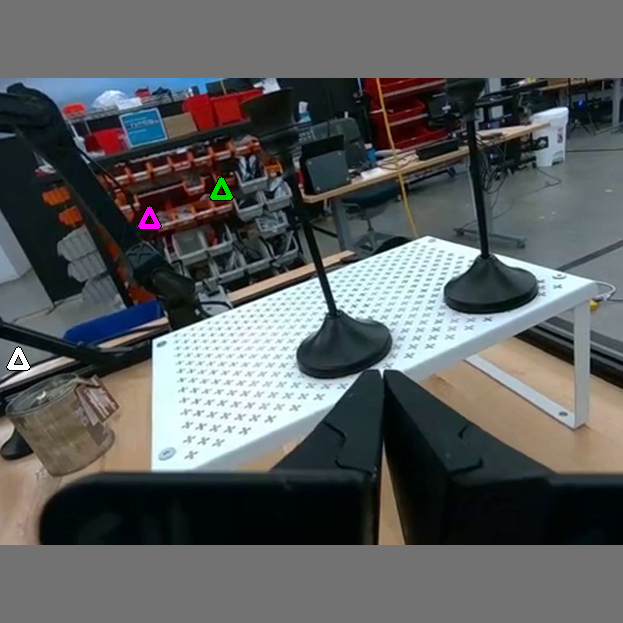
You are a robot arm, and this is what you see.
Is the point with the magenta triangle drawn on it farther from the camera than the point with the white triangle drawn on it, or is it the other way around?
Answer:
point with the white triangle drawn on it
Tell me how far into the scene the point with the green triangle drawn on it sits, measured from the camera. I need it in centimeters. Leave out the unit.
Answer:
228
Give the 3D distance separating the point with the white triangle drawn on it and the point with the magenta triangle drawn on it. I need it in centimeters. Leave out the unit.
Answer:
179
